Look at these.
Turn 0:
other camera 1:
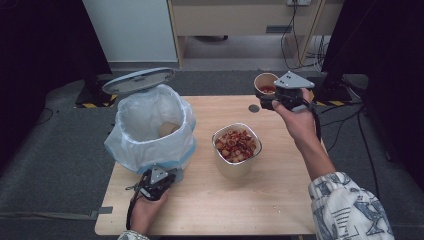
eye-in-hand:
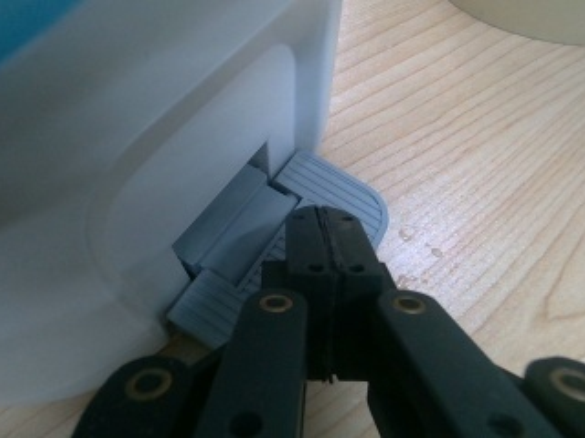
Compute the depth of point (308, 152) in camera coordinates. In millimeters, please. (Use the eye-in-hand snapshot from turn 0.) 137
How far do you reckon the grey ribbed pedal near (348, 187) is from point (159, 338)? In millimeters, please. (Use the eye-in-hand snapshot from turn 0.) 73
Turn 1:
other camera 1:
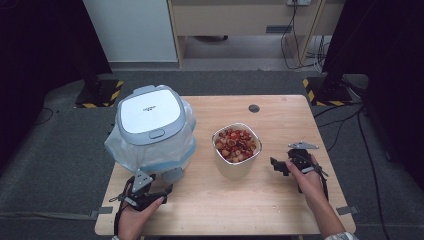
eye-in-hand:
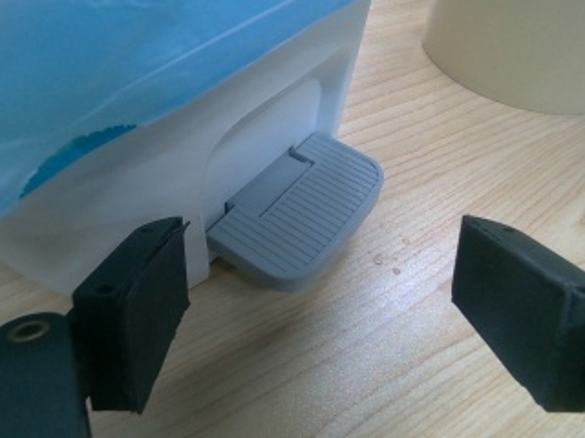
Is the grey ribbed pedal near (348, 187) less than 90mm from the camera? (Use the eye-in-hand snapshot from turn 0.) no
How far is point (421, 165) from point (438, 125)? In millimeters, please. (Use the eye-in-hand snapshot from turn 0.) 22
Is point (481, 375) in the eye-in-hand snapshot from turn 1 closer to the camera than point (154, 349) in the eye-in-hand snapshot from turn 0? no
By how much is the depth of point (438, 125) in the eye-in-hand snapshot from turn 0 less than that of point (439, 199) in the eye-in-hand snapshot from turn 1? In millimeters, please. 34
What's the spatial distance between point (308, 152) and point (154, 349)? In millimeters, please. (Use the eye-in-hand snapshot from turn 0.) 79
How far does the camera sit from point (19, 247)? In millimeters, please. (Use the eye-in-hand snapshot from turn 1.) 109
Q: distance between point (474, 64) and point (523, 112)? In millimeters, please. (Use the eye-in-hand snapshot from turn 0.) 32
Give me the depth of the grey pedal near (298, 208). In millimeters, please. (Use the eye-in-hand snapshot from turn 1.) 145
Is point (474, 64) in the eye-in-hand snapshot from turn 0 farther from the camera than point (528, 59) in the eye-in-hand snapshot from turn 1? no
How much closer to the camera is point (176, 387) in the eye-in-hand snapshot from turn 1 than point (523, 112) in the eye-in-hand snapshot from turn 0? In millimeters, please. 28
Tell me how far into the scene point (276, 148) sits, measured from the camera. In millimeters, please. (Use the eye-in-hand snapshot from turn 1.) 153
